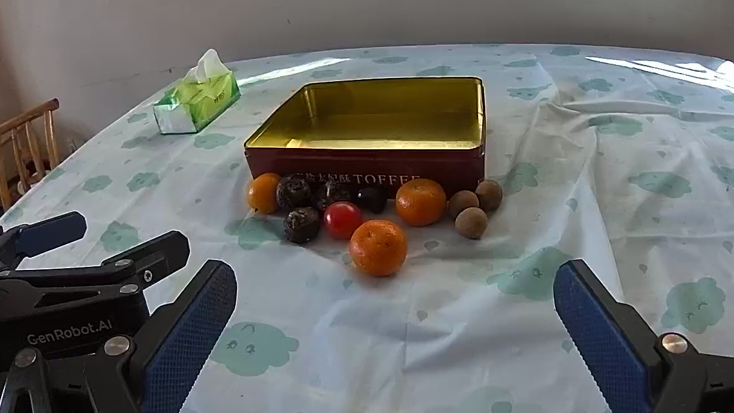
The left gripper takes the tissue box at (x=188, y=104) and the right gripper takes the small orange at (x=377, y=247), both held across their width. Which gripper is opened further, right arm or left arm?
(a) left arm
(b) right arm
(a) left arm
Does the tissue box at (x=188, y=104) come before or after the image centre in a left-to-right scan?
(a) before
(b) after
(a) before
